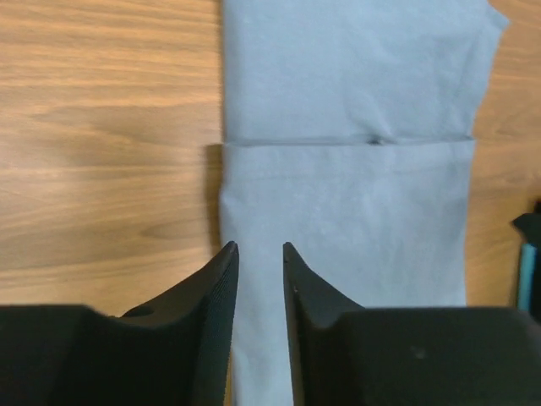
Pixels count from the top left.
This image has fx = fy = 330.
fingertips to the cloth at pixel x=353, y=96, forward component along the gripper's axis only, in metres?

0.165 m more.

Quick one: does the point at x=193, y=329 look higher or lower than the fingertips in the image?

The point at x=193, y=329 is lower in the image.

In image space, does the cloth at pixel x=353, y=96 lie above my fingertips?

Yes.

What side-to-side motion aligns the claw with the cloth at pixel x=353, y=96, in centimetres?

Something like 7.4 cm right.

